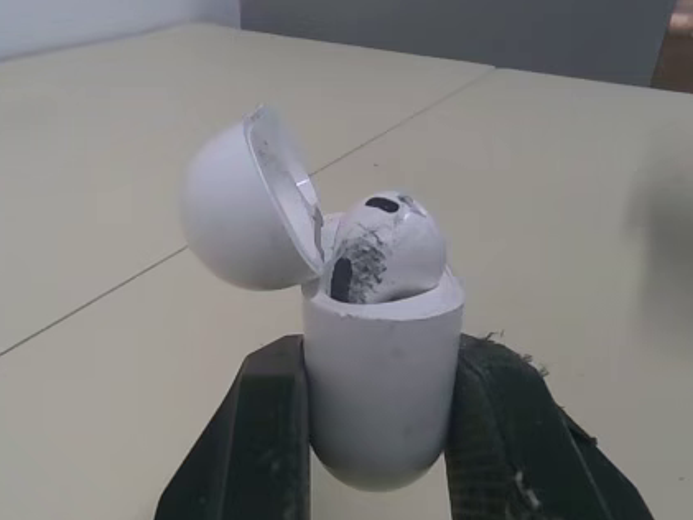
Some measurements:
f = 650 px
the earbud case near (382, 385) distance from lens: 0.07 m
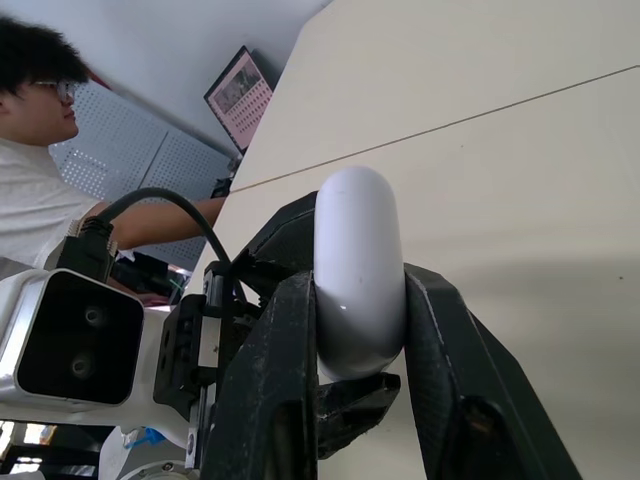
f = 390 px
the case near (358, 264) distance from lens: 0.08 m
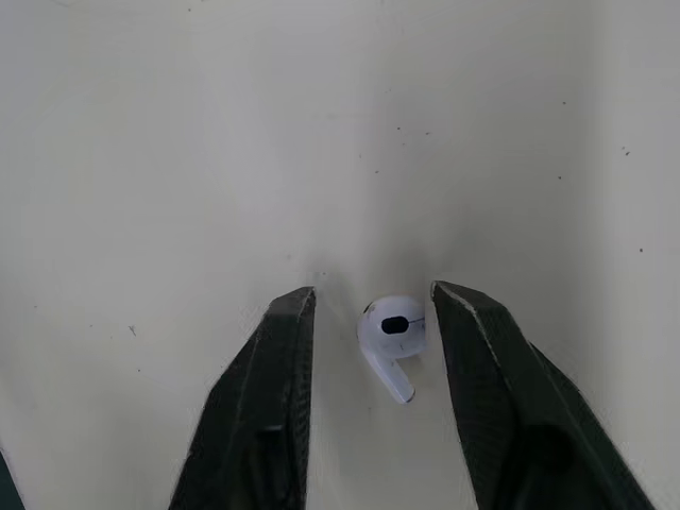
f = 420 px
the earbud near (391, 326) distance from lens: 0.10 m
